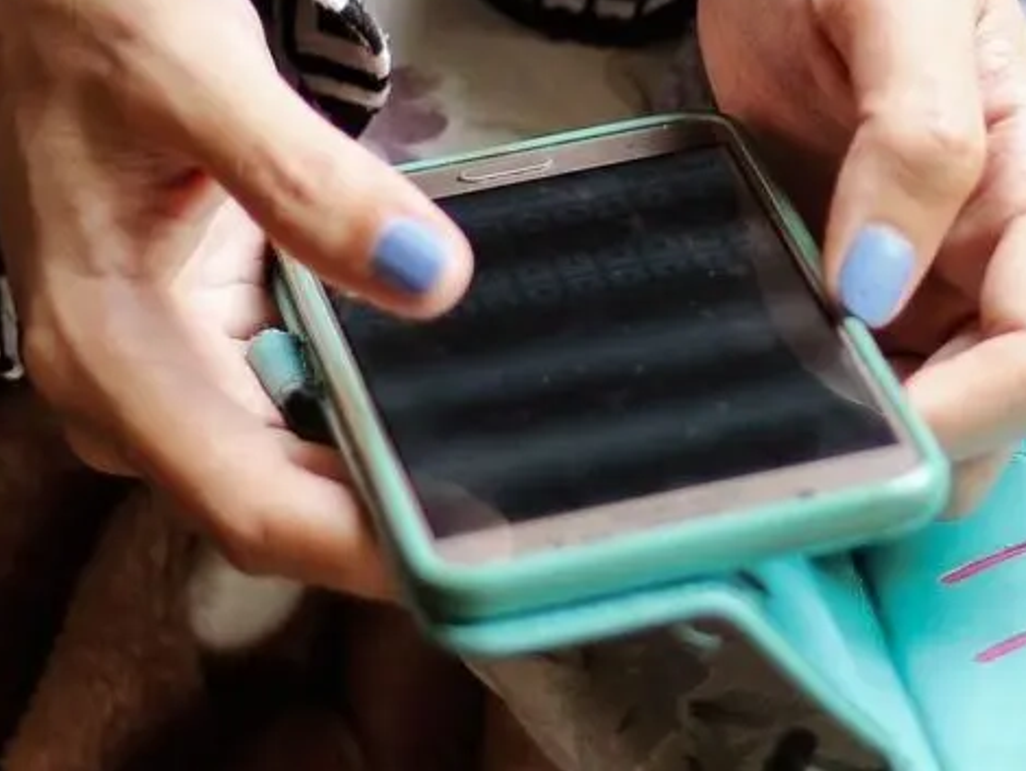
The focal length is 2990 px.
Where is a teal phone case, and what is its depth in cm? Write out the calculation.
Position in the image: (618, 560)
Opposite edges: (350, 468), (946, 488)
Apparent size = √((946 − 350)² + (488 − 468)²) = 596 px
Real size ≈ 8.2 cm
Depth = focal length × real size ÷ apparent size = 2990 × 8.2 ÷ 596 = 41.1 cm
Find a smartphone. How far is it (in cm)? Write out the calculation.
Position in the image: (616, 383)
Opposite edges: (321, 383), (891, 383)
Apparent size = 891 − 321 = 570 px
Real size ≈ 8.5 cm
Depth = focal length × real size ÷ apparent size = 2990 × 8.5 ÷ 570 = 44.6 cm
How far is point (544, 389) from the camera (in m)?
0.45
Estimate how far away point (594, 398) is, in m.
0.45
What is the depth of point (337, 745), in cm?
59.2
